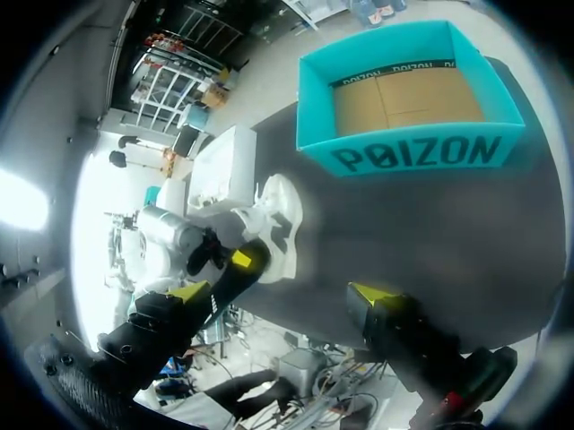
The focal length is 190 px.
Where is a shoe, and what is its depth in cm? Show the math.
Location: (273, 219)
Opposite edges: (261, 192), (293, 277)
Size in the image = sqrt((293 - 261)^2 + (277 - 192)^2) = 91 px
Real size: about 23.7 cm
Depth = focal length * real size / size in the image = 190 * 23.7 / 91 = 49.5 cm
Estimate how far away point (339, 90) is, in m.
0.432
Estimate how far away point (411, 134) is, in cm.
19.9
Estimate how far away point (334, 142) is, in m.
0.272
